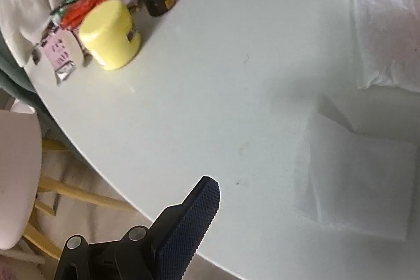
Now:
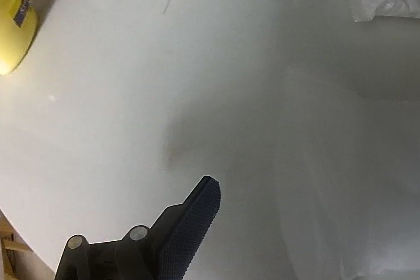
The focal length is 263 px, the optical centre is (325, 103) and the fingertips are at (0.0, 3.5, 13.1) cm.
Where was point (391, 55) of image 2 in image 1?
[377, 110]
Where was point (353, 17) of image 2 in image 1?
[356, 85]
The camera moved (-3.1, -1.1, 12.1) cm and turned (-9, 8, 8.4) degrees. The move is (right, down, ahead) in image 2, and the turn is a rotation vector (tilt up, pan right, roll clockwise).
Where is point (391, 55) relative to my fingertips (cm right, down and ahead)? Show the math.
Same point in image 1: (377, 110)
Lens distortion: small
Corrected for the turn = (377, 110) rotated by (9, -8, -8.4) degrees = (337, 64)
Parallax in x = 337 - 391 = -54 px
Pixels from centre = 337 - 325 = 12 px
Depth = (focal length × move right - pixels from centre × move ahead) / parallax = (263 × (-3.1) - 12 × 12.1) / (-54) = (-815.3 - 145.2) / (-54) = -960.5 / (-54) = 17.8 cm
Right of the camera ≈ 4.6 cm
Down from the camera ≈ -3.4 cm
From the fingertips = (right, down, depth) - fingertips = (4.6, -3.4, 17.8) - (0.0, 3.5, 13.1) = (4.6, -6.9, 4.7) cm
If I closed now, would that point be between the fingertips? no
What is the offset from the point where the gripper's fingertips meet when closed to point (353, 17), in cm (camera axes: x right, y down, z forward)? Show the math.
Same point in image 1: (356, 85)
Lens distortion: small
Corrected for the turn = (356, 85) rotated by (9, -8, -8.4) degrees = (313, 41)
Parallax in x = 313 - 353 = -40 px
Pixels from centre = 313 - 325 = -12 px
Depth = (focal length × move right - pixels from centre × move ahead) / parallax = (263 × (-3.1) - (-12) × 12.1) / (-40) = (-815.3 - (-145.2)) / (-40) = -670.1 / (-40) = 16.8 cm
Right of the camera ≈ 1.9 cm
Down from the camera ≈ -5.7 cm
From the fingertips = (right, down, depth) - fingertips = (1.9, -5.7, 16.8) - (0.0, 3.5, 13.1) = (1.9, -9.2, 3.7) cm
If I closed now, would that point be between the fingertips? no
